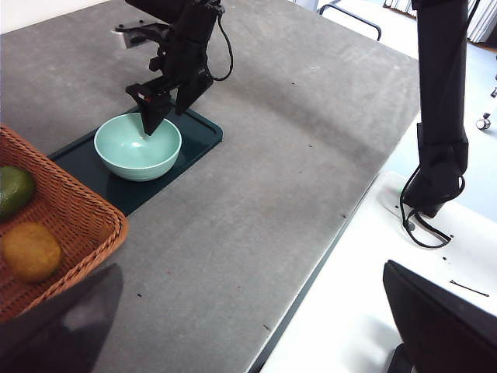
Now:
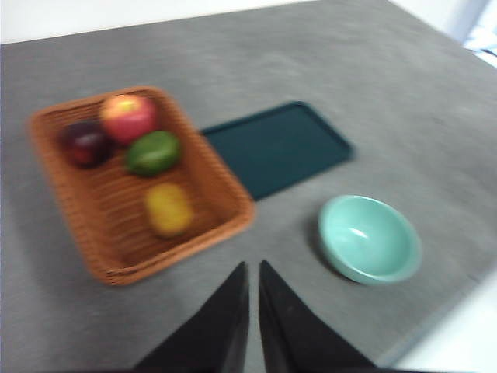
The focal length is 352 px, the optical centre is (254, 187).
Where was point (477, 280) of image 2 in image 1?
[348, 220]
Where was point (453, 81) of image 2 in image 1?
[301, 44]
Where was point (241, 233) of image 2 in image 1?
[125, 247]
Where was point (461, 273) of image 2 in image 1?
[334, 218]
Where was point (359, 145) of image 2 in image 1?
[227, 126]
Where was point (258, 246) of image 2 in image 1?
[146, 254]
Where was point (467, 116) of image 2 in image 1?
[318, 74]
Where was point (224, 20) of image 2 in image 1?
[58, 25]
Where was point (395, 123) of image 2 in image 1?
[256, 96]
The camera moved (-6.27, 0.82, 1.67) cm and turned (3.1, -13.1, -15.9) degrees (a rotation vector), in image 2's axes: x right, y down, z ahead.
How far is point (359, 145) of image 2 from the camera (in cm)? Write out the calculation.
In image 1: (227, 126)
Lens distortion: small
Without the rotation = (227, 126) rotated by (-3.1, 13.1, 15.9) degrees = (322, 151)
Shift in x = 322 - 359 = -37 px
Pixels from centre = 322 - 254 = 68 px
Depth = (focal length × move right - pixels from centre × move ahead) / shift = (352 × (-6.27) - 68 × 1.67) / (-37) = (-2207.04 - 113.56) / (-37) = -2320.6 / (-37) = 62.7 cm
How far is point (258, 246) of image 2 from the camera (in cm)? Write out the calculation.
In image 1: (146, 254)
Lens distortion: small
Without the rotation = (146, 254) rotated by (-3.1, 13.1, 15.9) degrees = (212, 250)
Shift in x = 212 - 258 = -46 px
Pixels from centre = 212 - 254 = -42 px
Depth = (focal length × move right - pixels from centre × move ahead) / shift = (352 × (-6.27) - (-42) × 1.67) / (-46) = (-2207.04 - (-70.14)) / (-46) = -2136.9 / (-46) = 46.5 cm
